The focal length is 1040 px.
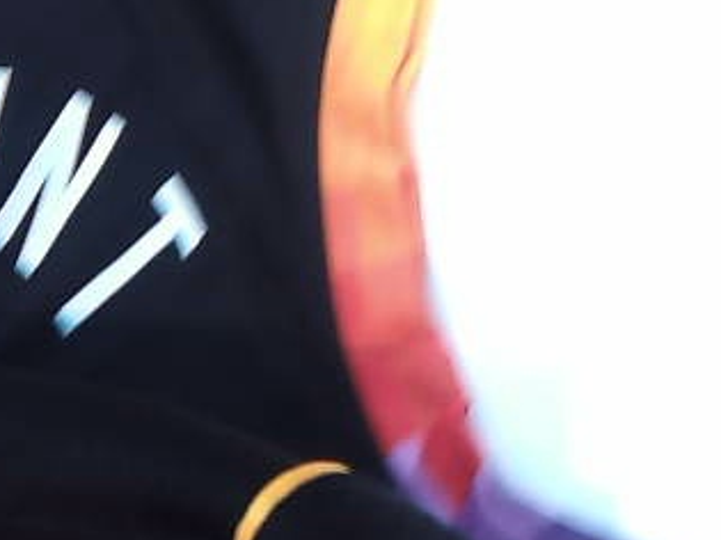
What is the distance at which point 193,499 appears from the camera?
220mm

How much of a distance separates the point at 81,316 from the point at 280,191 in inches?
2.39

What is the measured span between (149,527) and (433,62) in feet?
0.39

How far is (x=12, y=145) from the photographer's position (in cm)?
27.7

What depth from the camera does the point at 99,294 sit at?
253 mm

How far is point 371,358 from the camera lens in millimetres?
217

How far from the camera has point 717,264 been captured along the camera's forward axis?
196 millimetres

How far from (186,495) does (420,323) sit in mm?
60

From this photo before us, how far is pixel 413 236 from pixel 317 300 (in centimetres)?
2.5

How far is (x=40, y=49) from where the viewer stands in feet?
0.93

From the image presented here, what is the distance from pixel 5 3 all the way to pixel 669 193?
195 mm

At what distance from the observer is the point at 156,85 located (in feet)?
0.85

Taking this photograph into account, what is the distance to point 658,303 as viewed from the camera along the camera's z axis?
0.20 metres

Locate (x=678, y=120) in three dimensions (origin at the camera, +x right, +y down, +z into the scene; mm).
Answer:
(63, -30, 204)

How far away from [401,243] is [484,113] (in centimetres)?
3.4

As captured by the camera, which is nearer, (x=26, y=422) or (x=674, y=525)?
(x=674, y=525)

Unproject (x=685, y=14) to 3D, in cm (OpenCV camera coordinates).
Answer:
(6.6, -5.2, 20.7)

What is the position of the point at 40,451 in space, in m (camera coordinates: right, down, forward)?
(-0.071, 0.040, 0.238)

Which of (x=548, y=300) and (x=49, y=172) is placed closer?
(x=548, y=300)

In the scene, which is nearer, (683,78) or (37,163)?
(683,78)

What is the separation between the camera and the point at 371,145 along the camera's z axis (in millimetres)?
228
